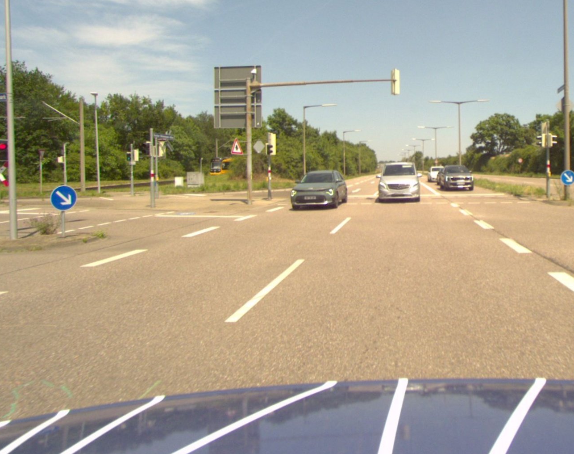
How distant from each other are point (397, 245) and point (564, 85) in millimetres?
11410

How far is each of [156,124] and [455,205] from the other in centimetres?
6578

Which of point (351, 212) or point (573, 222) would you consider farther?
point (351, 212)

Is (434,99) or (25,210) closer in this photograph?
(25,210)

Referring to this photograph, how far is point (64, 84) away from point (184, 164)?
19.7m

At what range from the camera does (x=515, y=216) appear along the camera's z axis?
37.0ft

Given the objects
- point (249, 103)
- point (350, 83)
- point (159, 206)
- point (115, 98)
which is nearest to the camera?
point (350, 83)

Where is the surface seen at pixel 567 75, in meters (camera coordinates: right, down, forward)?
(10.79, -5.80, 13.06)

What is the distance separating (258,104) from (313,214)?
7.29 metres

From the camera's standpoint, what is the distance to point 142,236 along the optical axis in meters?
12.8

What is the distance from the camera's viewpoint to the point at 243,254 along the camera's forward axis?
359 inches

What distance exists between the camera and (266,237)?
11.0 m

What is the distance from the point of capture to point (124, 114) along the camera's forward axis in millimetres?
70219

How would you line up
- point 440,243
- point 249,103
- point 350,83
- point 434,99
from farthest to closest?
point 434,99 → point 249,103 → point 350,83 → point 440,243

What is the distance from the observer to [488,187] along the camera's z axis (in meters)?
25.2

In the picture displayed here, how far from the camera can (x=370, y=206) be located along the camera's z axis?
1755 cm

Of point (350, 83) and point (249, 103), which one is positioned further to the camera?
point (249, 103)

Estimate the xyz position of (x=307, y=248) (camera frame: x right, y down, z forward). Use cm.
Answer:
(54, 46, 910)

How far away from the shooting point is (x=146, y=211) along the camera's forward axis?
65.6ft

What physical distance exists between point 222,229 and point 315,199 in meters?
4.28

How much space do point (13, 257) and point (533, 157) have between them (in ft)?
194

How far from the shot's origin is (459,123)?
41.0 meters

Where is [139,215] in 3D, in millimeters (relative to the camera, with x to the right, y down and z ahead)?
(-5543, -606, 18844)
